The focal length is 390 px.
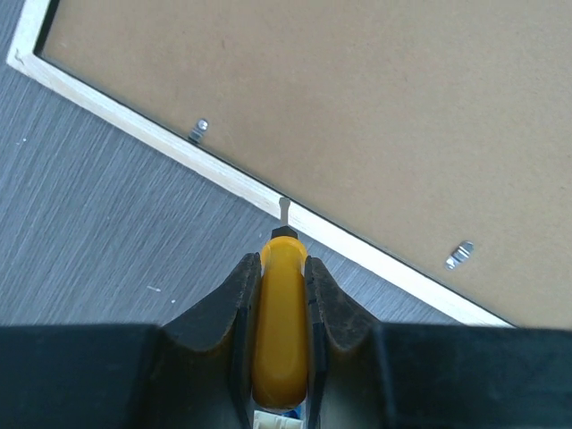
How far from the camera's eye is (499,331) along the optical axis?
0.034m

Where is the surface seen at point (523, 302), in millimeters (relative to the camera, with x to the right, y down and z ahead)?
(162, 60, 260)

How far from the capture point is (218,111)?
0.833 feet

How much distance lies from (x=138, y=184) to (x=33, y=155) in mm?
83

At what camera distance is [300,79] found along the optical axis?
9.61 inches

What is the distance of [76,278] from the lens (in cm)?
30.2

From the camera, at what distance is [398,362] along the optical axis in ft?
0.105

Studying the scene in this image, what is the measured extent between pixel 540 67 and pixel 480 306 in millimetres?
156

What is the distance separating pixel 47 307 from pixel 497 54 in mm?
371

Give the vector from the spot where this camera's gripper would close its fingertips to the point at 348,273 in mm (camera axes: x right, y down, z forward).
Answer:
(47, 24, 127)

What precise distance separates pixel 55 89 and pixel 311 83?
17.9 cm

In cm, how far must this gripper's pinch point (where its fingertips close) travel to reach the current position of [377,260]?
13.0

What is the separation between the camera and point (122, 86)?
0.848ft

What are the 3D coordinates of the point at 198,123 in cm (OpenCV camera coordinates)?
(-5.8, -6.0, 25.7)

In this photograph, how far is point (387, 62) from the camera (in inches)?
9.30

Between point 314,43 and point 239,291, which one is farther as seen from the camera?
point 314,43

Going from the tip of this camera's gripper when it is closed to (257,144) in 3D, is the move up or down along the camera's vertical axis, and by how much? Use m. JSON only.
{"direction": "up", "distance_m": 0.065}

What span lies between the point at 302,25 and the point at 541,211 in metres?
0.191

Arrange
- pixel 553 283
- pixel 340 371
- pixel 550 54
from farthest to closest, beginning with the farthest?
pixel 553 283 > pixel 550 54 > pixel 340 371

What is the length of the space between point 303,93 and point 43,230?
0.223 metres

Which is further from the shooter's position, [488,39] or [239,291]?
[488,39]

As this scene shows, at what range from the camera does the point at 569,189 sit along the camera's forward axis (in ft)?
0.789

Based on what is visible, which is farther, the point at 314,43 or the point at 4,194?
the point at 4,194

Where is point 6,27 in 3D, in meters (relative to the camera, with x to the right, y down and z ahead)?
(-0.194, -0.130, 0.267)

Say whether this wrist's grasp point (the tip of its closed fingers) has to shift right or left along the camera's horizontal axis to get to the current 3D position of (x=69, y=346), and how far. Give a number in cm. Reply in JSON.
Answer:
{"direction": "left", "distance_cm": 1.6}

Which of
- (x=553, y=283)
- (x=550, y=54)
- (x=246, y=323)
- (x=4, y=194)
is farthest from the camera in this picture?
(x=4, y=194)

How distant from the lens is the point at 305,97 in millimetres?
246
